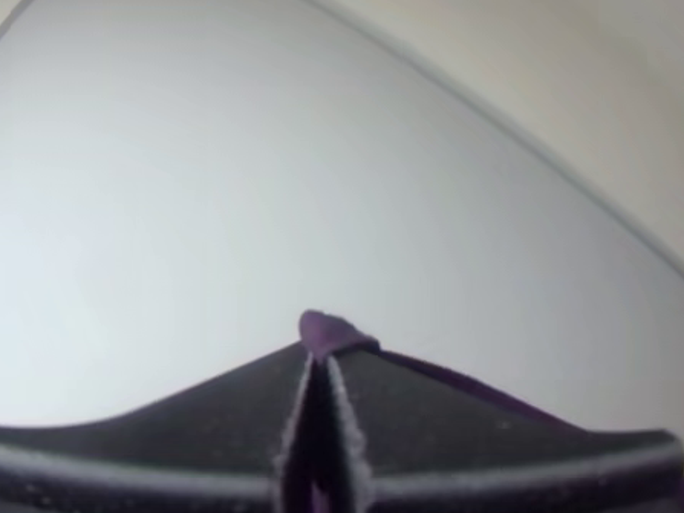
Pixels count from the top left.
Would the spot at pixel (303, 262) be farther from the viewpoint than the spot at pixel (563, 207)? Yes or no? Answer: No.
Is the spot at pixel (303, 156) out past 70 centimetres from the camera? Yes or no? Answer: Yes.
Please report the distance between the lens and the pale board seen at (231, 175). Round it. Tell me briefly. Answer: 89 centimetres from the camera.
